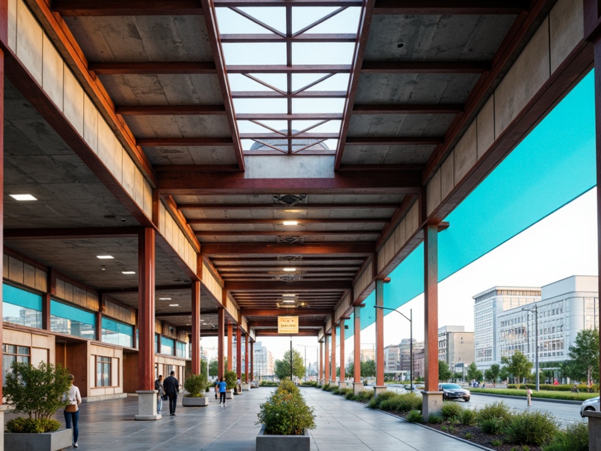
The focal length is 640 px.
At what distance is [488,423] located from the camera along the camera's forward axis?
17288mm

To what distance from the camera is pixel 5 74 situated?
12.7m

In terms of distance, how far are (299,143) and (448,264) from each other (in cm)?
922

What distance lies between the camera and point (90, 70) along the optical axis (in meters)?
16.2

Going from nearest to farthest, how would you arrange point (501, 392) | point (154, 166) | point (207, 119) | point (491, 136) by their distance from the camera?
1. point (491, 136)
2. point (207, 119)
3. point (154, 166)
4. point (501, 392)

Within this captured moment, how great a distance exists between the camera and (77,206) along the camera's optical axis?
2413cm

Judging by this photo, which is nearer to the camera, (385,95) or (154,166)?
(385,95)

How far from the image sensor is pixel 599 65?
1099 cm

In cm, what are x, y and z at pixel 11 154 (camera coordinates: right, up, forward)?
(-848, 209, 1870)

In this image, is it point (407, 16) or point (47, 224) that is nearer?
point (407, 16)

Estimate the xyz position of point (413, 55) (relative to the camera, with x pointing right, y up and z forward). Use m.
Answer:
(2.85, 4.28, 16.33)

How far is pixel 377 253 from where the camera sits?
36.7 meters

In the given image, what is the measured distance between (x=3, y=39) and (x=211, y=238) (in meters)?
23.7

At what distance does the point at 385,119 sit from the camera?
20076mm

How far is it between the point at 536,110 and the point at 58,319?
3221 cm

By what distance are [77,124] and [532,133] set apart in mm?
11879

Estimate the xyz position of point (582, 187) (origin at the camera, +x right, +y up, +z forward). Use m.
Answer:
(7.14, 0.95, 16.34)

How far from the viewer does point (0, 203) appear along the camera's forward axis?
466 inches

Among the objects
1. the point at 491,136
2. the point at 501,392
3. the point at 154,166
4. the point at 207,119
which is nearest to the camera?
the point at 491,136

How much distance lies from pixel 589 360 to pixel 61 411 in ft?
172

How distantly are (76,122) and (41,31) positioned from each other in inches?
103

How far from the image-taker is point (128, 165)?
68.8ft
